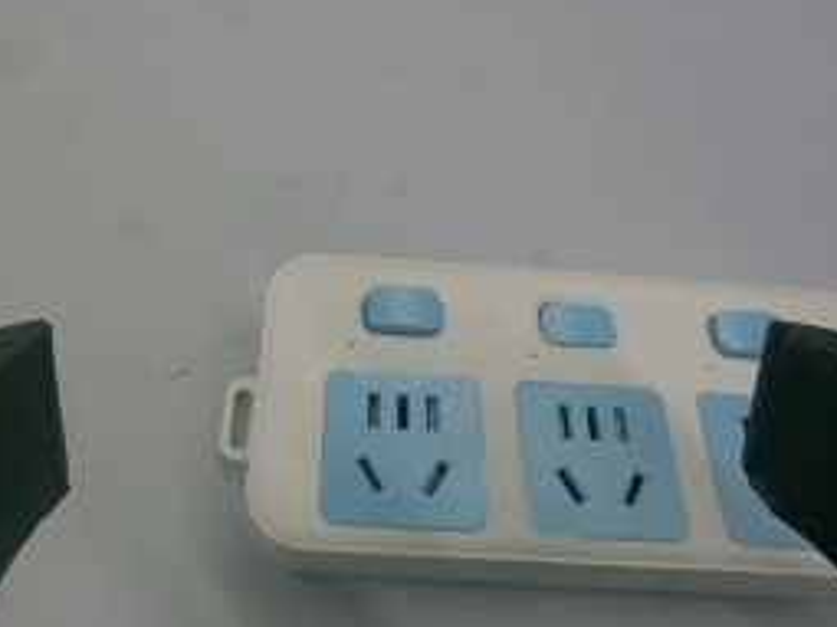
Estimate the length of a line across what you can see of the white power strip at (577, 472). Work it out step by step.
Actual size ≈ 7.2 cm
Opposite edges: (570, 581), (590, 277)
Apparent size = √((590 - 570)² + (581 - 277)²) = 305 px
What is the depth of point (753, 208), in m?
0.23
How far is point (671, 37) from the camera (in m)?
0.27
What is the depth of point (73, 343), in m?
0.19
